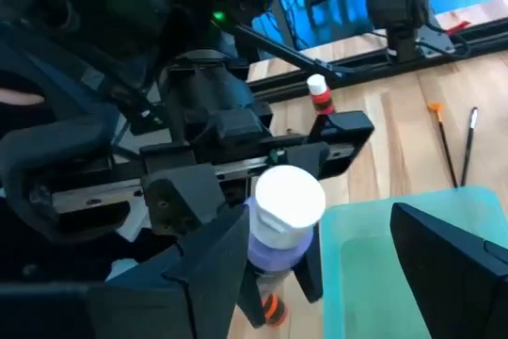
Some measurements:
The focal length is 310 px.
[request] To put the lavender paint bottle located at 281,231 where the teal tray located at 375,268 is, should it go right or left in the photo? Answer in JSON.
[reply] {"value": "right"}
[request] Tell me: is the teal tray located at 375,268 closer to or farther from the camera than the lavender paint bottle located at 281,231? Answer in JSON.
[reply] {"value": "farther"}
